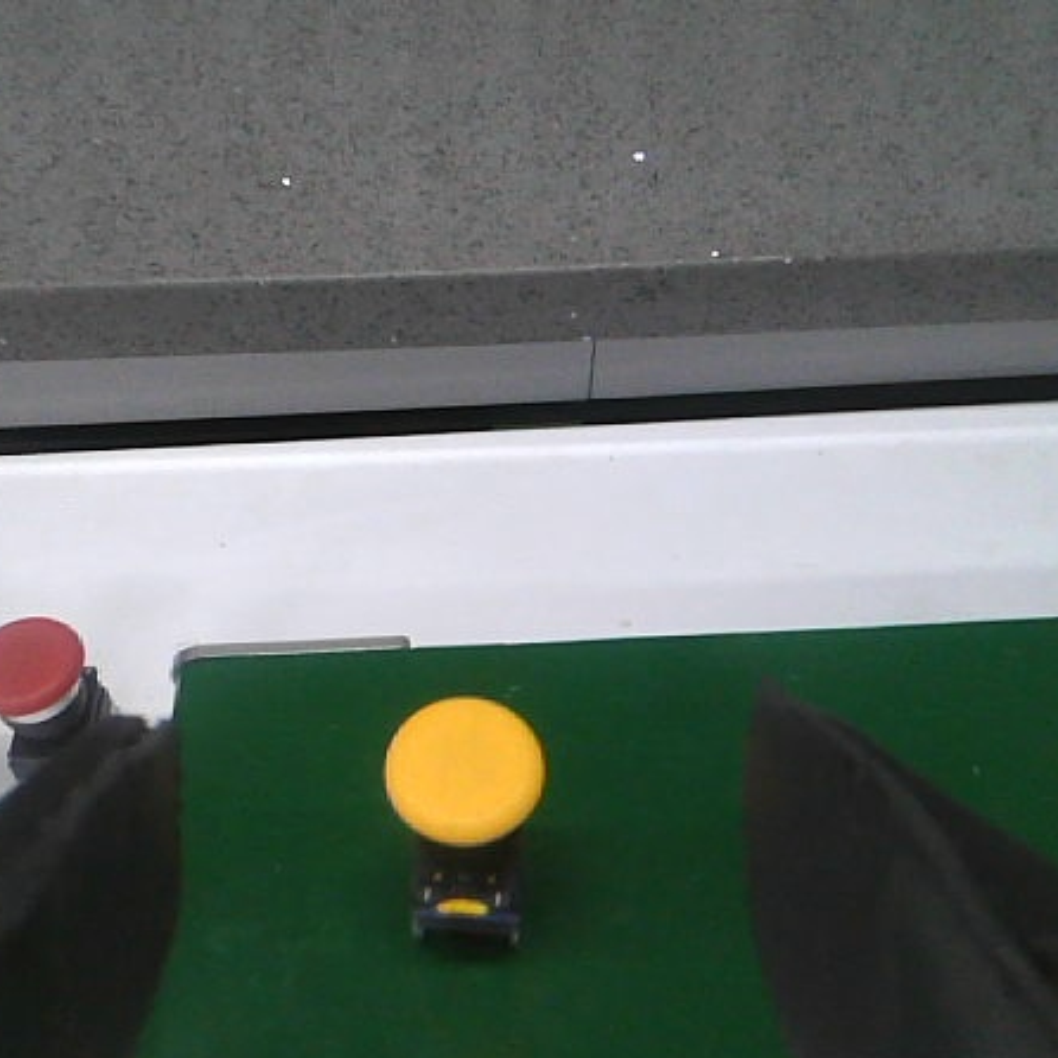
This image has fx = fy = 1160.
> Would nudging the yellow button seen at x=466, y=772 rightward in the camera's view give it more room from the red button seen at x=27, y=663? Format: JSON
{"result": "yes"}
> If the arm swaps the places of the yellow button seen at x=466, y=772 and the red button seen at x=27, y=663, which way does the yellow button seen at x=466, y=772 travel in the image, right or left? Format: JSON
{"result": "left"}
